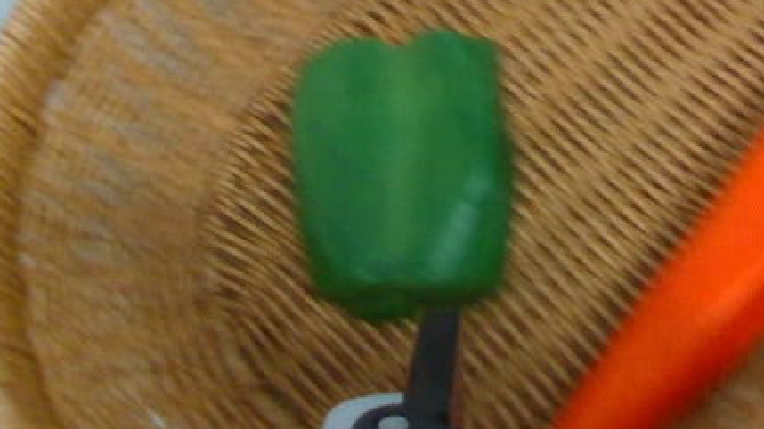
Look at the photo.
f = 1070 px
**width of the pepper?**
It's about 6.0 cm across.

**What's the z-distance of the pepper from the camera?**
The pepper sits about 28.8 cm away.

